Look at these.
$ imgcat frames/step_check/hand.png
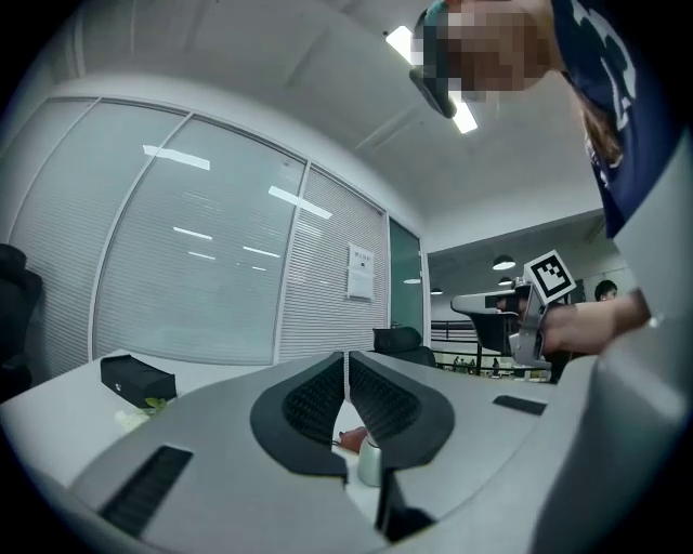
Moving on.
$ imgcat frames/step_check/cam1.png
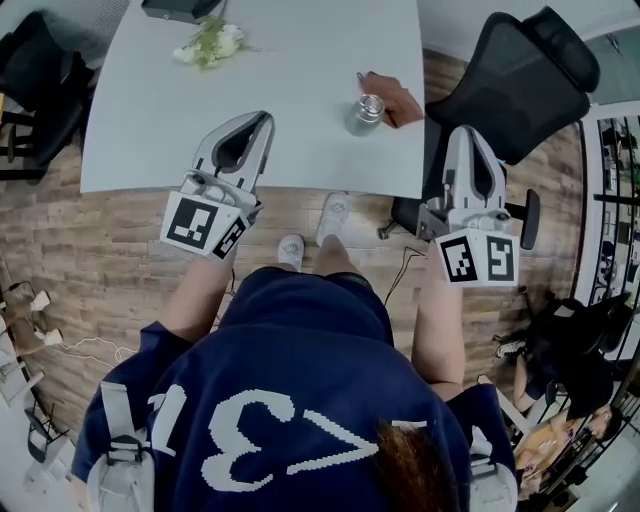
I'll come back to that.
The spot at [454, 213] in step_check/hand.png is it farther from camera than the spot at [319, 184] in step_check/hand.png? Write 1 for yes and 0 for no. 1
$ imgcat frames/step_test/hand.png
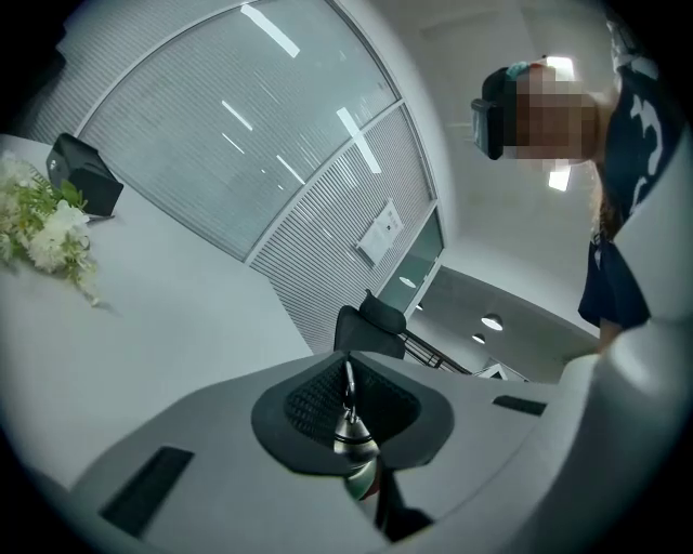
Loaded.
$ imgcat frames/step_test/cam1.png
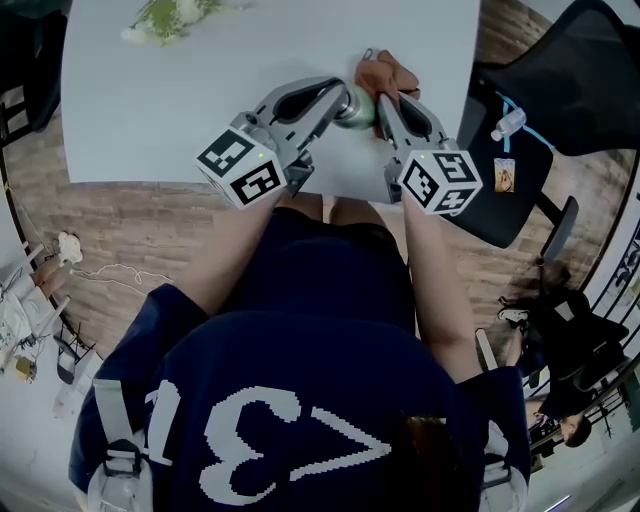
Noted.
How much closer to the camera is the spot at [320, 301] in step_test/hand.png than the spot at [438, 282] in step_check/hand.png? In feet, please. 9.7 ft
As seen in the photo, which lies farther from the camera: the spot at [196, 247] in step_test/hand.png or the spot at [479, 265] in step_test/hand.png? the spot at [479, 265] in step_test/hand.png
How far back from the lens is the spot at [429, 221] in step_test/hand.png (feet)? roughly 5.7 ft
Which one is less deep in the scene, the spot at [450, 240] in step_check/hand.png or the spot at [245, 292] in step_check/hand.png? the spot at [245, 292] in step_check/hand.png
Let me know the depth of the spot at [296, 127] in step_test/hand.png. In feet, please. roughly 2.1 ft
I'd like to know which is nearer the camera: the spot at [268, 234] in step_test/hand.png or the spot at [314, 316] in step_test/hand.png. the spot at [268, 234] in step_test/hand.png
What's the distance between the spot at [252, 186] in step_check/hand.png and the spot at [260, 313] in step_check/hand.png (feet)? roughly 2.7 ft
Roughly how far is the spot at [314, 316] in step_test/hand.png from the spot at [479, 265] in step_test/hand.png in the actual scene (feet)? roughly 8.0 ft
